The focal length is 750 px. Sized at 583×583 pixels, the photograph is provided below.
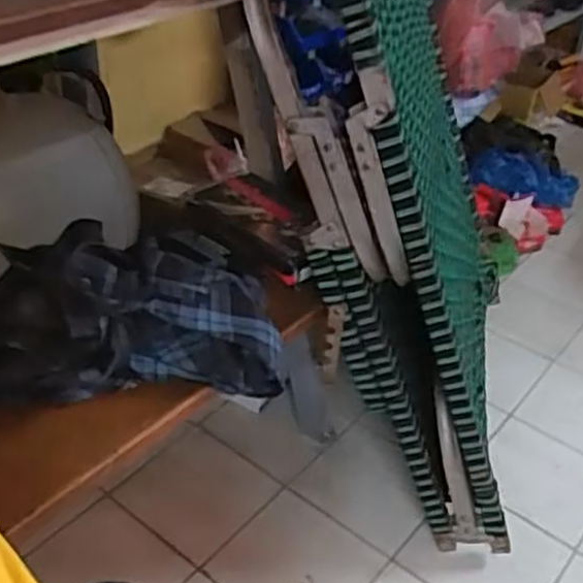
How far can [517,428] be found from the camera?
4.543 ft

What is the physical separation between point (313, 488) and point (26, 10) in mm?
872

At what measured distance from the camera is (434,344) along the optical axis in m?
0.924

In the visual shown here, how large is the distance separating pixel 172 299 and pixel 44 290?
12.5 centimetres

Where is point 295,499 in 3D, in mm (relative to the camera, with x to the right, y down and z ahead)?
(5, 338, 1216)

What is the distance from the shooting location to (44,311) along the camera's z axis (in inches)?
28.23

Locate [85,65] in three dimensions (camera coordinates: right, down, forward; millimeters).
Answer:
(-369, -402, 1324)

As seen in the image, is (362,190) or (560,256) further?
(560,256)

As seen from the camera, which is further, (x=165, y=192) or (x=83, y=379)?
(x=165, y=192)

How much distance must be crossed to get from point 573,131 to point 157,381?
2.238 meters

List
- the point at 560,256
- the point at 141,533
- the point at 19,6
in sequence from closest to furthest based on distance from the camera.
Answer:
1. the point at 19,6
2. the point at 141,533
3. the point at 560,256

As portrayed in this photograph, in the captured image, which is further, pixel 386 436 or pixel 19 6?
pixel 386 436

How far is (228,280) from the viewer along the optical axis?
0.822 m

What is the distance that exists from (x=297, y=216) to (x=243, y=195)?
0.099 meters

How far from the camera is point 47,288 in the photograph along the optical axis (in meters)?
0.718

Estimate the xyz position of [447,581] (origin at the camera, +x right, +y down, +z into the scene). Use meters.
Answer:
(0.228, 0.427, 1.112)

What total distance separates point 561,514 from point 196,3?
969 mm

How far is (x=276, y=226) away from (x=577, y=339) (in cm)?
88.3

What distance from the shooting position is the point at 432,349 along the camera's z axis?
934 millimetres

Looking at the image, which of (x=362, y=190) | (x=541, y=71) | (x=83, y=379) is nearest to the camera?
(x=83, y=379)

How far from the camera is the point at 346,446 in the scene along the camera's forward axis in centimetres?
130.9

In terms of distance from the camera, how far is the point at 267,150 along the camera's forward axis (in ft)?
3.827

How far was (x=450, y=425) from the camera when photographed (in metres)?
1.013
